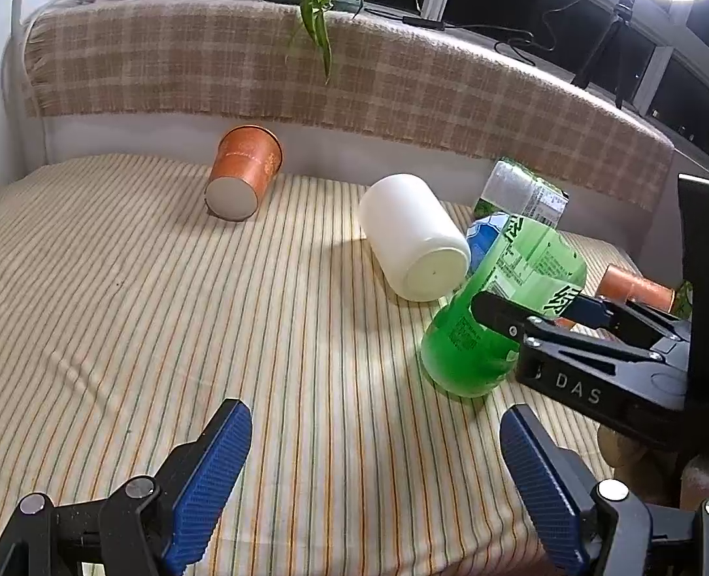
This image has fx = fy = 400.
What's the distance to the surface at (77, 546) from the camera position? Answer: 54 millimeters
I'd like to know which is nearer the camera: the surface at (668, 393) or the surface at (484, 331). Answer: the surface at (668, 393)
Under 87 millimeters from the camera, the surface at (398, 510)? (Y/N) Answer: N
